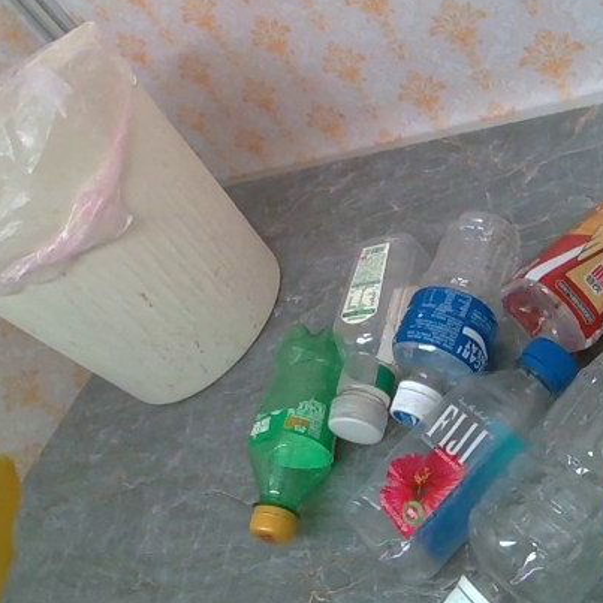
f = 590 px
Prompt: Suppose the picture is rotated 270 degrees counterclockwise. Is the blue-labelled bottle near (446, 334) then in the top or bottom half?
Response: Bottom.

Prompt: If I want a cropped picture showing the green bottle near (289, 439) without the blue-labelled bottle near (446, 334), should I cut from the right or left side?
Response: Right.

